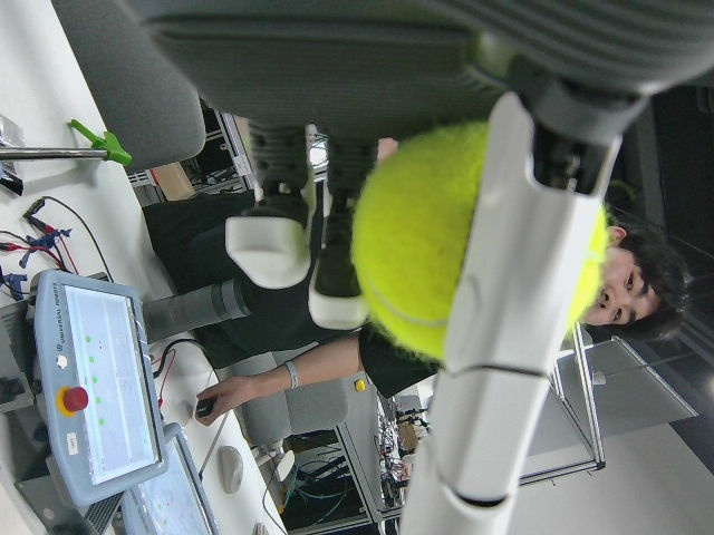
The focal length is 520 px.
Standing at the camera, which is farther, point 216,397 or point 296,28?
point 216,397

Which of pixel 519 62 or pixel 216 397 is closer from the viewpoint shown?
pixel 519 62

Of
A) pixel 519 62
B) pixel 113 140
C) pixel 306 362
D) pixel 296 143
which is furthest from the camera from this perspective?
pixel 306 362

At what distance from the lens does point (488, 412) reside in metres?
0.094

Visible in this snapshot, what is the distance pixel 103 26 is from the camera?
1.064 metres

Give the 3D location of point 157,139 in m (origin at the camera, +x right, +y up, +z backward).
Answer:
(-0.469, 0.293, -1.203)

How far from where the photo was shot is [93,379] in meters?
0.663

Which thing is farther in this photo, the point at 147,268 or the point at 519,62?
the point at 147,268

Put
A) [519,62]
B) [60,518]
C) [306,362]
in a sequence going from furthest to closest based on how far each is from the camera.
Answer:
1. [306,362]
2. [60,518]
3. [519,62]

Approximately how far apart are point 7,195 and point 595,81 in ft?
2.826

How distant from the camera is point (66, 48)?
0.994 meters

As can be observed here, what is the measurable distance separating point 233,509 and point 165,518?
1.034ft

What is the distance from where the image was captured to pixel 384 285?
12.0 centimetres

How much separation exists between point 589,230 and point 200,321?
936mm

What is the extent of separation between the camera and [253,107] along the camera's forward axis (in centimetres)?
9.9

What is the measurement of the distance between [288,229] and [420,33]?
0.090m

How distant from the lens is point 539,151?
0.263ft

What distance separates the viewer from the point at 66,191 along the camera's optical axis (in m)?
0.868

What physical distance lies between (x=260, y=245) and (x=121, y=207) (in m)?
0.979

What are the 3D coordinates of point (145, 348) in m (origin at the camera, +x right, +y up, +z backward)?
(-0.334, -0.130, -0.808)

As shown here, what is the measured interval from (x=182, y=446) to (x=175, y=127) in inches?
27.90

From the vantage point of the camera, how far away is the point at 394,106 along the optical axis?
9.8 cm

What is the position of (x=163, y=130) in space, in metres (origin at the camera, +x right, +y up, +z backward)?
(-0.452, 0.312, -1.195)
